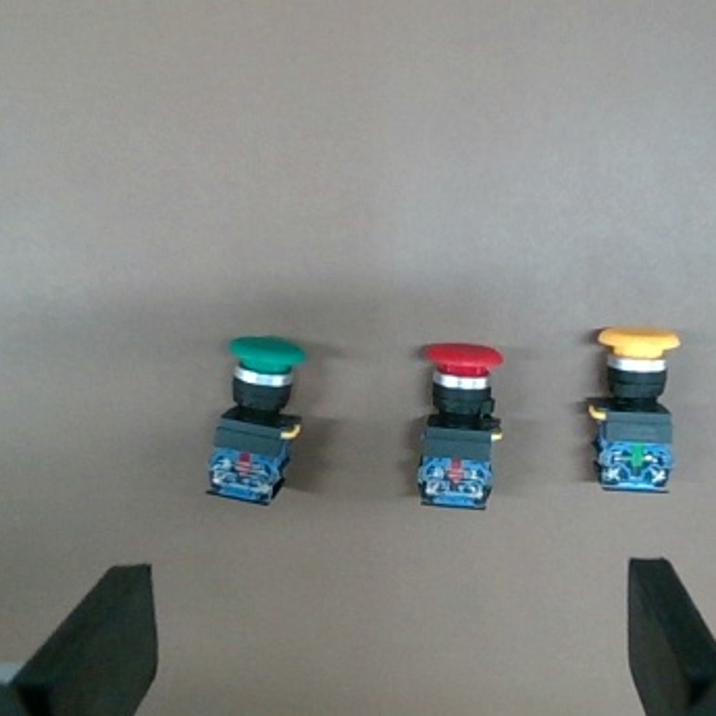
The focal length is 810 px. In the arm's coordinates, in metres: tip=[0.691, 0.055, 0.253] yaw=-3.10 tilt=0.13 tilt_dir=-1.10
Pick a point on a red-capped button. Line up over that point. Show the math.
Red-capped button: pixel (454, 361)
Going straight down, the gripper lands at: (444, 406)
Offset right in the image ≈ 0.006 m
Offset up in the image ≈ 0.023 m
Image right, in the arm's axes = (cos(yaw), sin(yaw)) = (cos(-3.10), sin(-3.10)) = (-0.999, -0.042)
Image up, in the arm's axes = (-sin(yaw), cos(yaw)) = (0.042, -0.999)
Move = offset right × image right + offset up × image up = 0.006 × (-0.999, -0.042) + 0.023 × (0.042, -0.999) = (-0.005, -0.023) m
New position = tip + move = (0.691, 0.055) + (-0.005, -0.023) = (0.686, 0.032) m
Length of the move = √((-0.005)² + (-0.023)²) = 0.024 m
Lined up before moving (within 0.02 m)? 0.024 ≥ 0.02, so no
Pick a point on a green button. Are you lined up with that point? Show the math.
Green button: pixel (269, 356)
Going straight down, the gripper lands at: (444, 406)
Offset right in the image ≈ -0.084 m
Offset up in the image ≈ 0.026 m
Image right, in the arm's axes = (cos(yaw), sin(yaw)) = (cos(-3.10), sin(-3.10)) = (-0.999, -0.042)
Image up, in the arm's axes = (-sin(yaw), cos(yaw)) = (0.042, -0.999)
Move = offset right × image right + offset up × image up = -0.084 × (-0.999, -0.042) + 0.026 × (0.042, -0.999) = (0.085, -0.022) m
New position = tip + move = (0.691, 0.055) + (0.085, -0.022) = (0.776, 0.033) m
Length of the move = √(0.085² + (-0.022)²) = 0.088 m
Lined up (within 0.02 m)? 0.088 ≥ 0.02, so no
